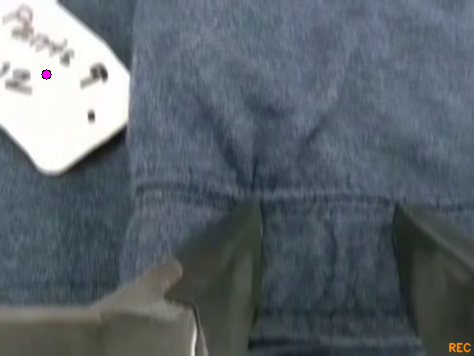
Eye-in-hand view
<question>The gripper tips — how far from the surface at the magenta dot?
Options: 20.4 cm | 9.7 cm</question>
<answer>9.7 cm</answer>
